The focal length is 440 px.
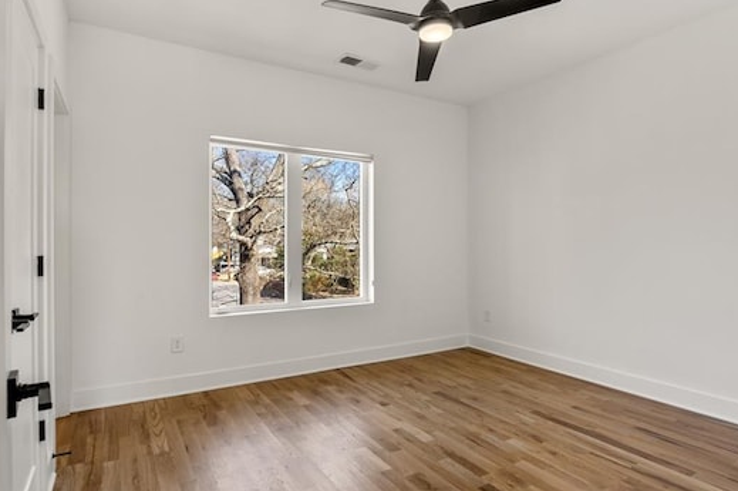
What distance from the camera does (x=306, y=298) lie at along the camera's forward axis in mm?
4092

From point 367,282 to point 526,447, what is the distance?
2.25m

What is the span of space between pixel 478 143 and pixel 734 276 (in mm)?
2659

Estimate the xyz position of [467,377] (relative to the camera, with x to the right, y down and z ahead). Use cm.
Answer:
(85, 116, 383)

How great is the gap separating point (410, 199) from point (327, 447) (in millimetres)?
2760

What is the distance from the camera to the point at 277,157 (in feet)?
13.0

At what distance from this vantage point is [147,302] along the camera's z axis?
3.29 m

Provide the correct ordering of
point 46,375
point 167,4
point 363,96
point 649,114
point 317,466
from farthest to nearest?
point 363,96
point 649,114
point 167,4
point 317,466
point 46,375

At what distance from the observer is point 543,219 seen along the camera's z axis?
422cm

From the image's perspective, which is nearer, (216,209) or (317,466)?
(317,466)

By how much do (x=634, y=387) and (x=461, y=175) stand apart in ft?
8.71

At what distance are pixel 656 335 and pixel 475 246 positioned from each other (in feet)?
6.47

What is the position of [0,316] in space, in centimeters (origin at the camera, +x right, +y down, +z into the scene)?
(-92, 18, 107)

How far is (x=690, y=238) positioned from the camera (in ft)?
10.5

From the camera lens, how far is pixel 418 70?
119 inches

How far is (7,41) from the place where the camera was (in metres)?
1.14

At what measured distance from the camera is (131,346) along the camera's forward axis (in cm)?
321

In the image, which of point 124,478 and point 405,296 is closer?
point 124,478

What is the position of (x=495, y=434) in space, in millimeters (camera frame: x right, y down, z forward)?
(777, 1163, 2698)

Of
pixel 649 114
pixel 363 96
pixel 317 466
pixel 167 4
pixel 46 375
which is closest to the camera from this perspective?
pixel 46 375

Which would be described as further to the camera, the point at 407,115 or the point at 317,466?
the point at 407,115

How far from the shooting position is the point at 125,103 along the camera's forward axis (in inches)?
126

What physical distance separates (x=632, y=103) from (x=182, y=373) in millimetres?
4141
